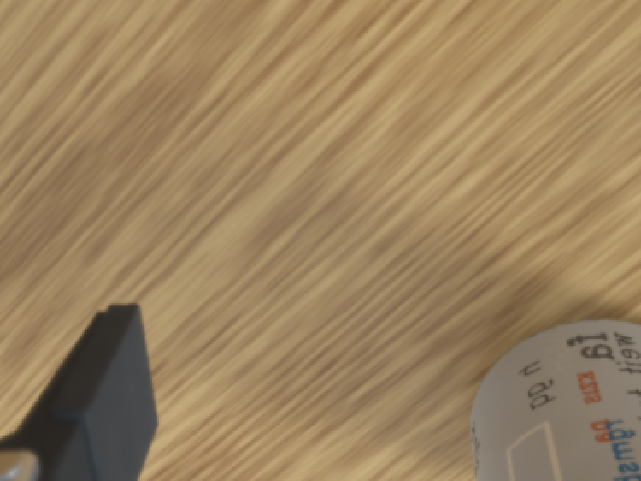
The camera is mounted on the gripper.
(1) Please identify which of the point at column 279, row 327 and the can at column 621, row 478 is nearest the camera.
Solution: The can at column 621, row 478
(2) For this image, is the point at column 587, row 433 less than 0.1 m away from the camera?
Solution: No
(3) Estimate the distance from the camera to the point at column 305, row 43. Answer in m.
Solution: Approx. 0.220 m
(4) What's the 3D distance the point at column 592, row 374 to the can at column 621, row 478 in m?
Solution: Approx. 0.038 m
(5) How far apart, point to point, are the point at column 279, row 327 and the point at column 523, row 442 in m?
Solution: Approx. 0.082 m
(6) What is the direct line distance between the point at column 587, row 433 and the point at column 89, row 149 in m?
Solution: Approx. 0.153 m
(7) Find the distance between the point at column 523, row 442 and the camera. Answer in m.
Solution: Approx. 0.215 m
